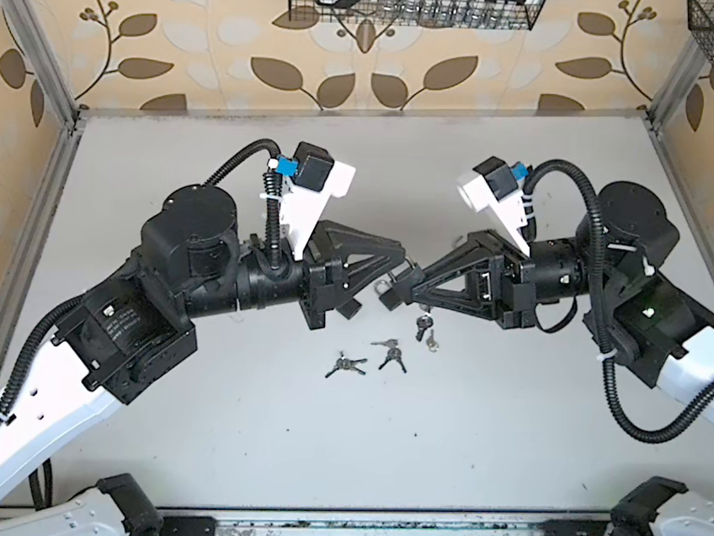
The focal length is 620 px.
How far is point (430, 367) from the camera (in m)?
0.912
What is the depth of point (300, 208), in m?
0.510
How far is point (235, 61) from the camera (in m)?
1.175
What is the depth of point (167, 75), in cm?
119.7
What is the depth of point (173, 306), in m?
0.502
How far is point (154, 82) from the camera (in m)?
1.211
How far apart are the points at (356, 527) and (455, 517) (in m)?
0.124
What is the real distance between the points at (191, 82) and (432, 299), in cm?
79.0
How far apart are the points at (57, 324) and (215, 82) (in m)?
0.799
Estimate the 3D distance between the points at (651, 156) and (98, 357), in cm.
107.3
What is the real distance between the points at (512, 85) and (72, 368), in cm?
99.0
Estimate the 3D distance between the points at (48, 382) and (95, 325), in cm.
4.9
